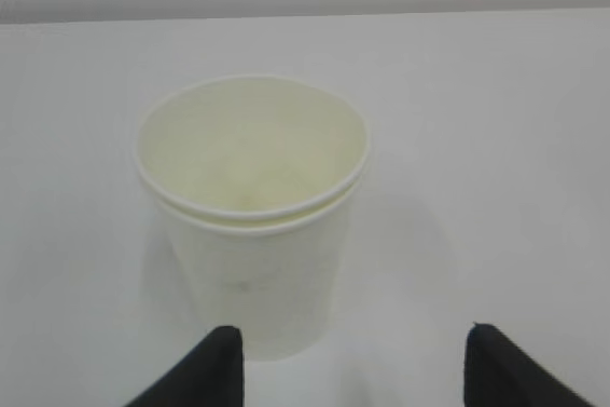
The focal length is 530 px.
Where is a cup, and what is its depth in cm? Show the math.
Location: (252, 161)
Edges: (208, 327), (270, 76)
Apparent span = sqrt((270 - 208)^2 + (327 - 76)^2) = 259 px
True span ≈ 9.3 cm
Distance from the camera = focal length * true span / apparent span = 530 * 9.3 / 259 = 19.0 cm
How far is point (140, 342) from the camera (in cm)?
20.2
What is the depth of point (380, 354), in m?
0.205
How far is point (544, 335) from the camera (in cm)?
21.7
